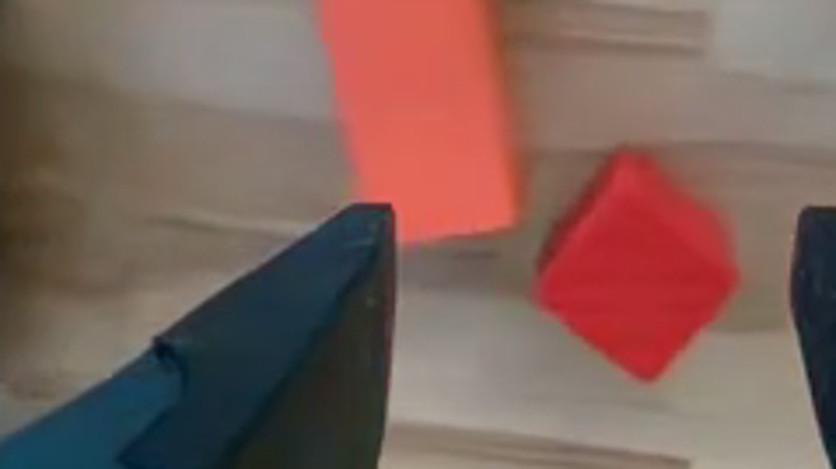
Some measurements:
Input: 7 cm: is the small deep red block wider than that?
Output: nope
Input: Distance of the small deep red block from the lens in cm? Round it. Number only.
Output: 22
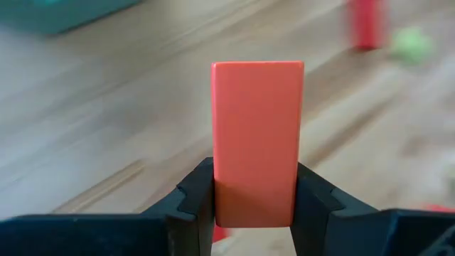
Input: 1 cm: is the orange-red bar located at (257, 87) wider than that?
Output: yep
Input: Distance of the orange-red bar located at (257, 87) from the lens in cm? Round it. Number only.
Output: 8
